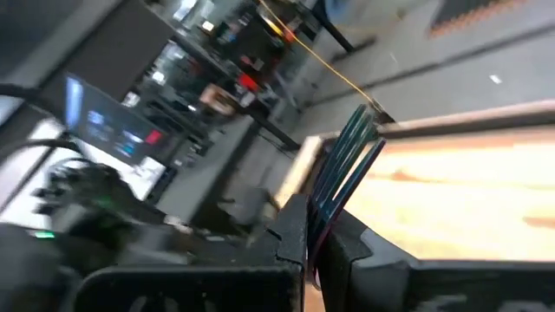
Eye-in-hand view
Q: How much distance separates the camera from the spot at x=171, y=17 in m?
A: 3.35 meters
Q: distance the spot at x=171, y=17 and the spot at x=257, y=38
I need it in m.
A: 1.67 meters
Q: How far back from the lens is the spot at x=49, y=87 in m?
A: 2.76 meters
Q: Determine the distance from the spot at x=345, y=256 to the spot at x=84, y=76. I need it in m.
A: 3.62 meters
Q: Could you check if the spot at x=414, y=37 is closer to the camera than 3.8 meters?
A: Yes
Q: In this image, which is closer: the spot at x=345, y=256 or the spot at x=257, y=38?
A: The spot at x=345, y=256
